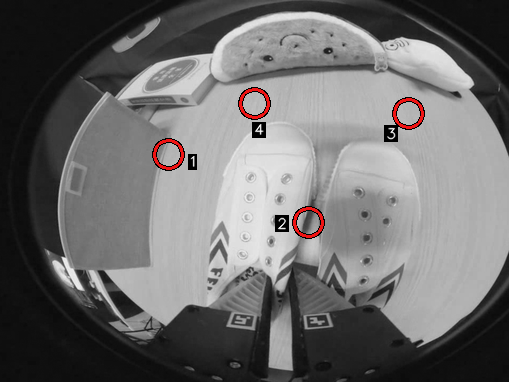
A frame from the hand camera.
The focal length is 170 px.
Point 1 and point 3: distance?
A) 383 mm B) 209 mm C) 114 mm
A

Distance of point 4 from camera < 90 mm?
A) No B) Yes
A

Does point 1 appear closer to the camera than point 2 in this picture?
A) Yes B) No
B

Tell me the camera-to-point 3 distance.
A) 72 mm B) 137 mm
B

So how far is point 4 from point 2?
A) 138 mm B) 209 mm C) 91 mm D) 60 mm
B

